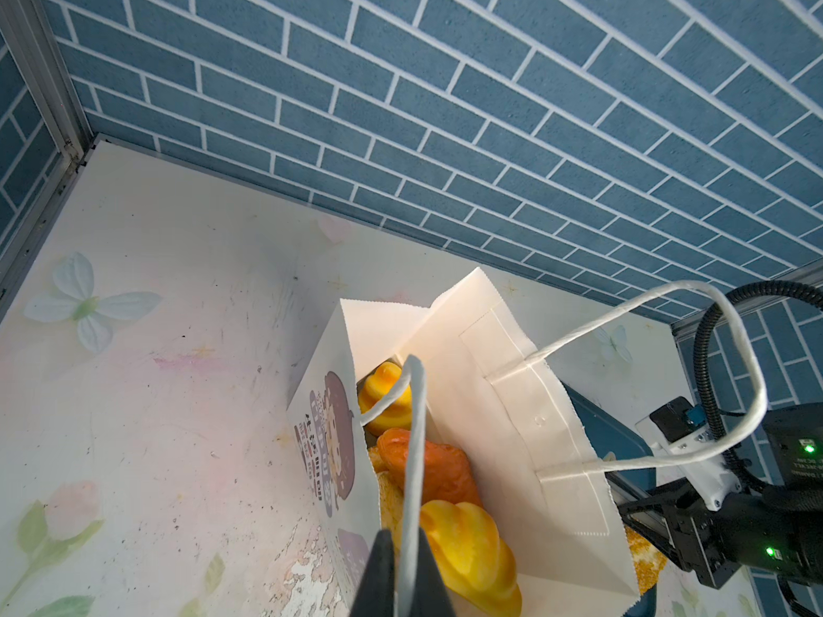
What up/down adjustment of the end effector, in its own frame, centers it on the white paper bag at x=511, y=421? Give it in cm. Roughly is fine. 8 down
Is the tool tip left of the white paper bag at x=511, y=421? Yes
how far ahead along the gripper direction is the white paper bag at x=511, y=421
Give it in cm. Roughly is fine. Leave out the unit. 14
